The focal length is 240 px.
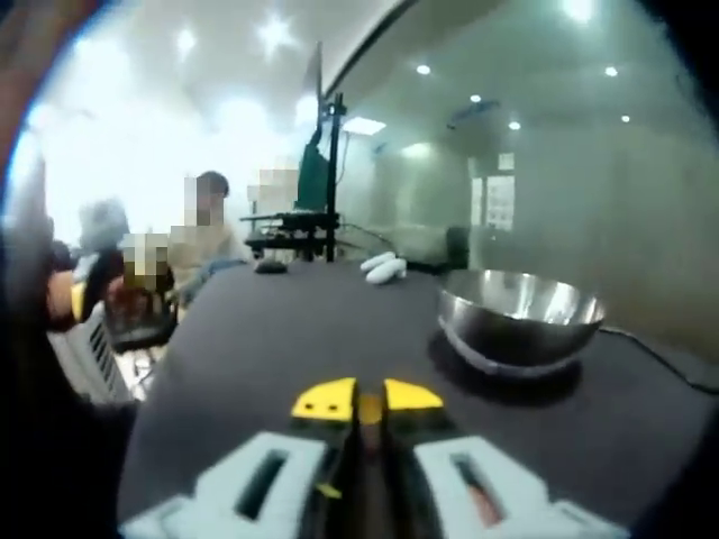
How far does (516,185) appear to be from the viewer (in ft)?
1.66

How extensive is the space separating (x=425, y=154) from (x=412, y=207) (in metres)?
0.23

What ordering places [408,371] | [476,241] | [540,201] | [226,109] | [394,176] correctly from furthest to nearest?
[226,109] > [394,176] > [476,241] > [540,201] > [408,371]

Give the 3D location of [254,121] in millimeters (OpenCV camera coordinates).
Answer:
(-1699, -2230, 2676)

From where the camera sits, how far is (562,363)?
0.459 ft

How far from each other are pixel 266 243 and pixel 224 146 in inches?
95.02

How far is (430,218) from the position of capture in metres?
0.85

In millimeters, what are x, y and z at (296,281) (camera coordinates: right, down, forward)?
(-178, 22, 558)

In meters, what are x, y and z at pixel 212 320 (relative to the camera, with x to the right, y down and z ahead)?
(-0.245, 0.076, 0.306)

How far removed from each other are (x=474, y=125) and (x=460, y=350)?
0.69 m

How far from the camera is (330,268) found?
0.72 meters

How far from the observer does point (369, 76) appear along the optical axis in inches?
45.24

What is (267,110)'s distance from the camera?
2.64 metres

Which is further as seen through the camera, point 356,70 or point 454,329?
point 356,70

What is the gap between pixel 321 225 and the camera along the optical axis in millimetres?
950

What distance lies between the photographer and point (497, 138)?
0.52 m

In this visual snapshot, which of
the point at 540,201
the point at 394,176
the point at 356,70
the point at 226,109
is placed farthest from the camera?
the point at 226,109

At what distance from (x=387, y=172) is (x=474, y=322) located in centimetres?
105.0

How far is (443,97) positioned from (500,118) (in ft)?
0.95

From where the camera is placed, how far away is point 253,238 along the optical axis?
175.1 cm

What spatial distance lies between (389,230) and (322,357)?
93.3 cm

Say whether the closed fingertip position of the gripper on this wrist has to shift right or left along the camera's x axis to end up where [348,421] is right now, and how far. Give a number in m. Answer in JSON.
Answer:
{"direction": "left", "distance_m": 0.018}

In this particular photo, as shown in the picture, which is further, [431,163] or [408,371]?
[431,163]

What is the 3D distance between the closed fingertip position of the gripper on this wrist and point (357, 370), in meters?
0.12

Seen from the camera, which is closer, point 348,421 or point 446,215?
point 348,421

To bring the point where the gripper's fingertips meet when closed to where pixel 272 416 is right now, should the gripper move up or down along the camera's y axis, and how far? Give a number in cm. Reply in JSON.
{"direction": "down", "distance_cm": 6.2}

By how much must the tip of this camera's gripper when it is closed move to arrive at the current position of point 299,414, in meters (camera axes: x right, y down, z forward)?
(-0.037, -0.003, -0.055)
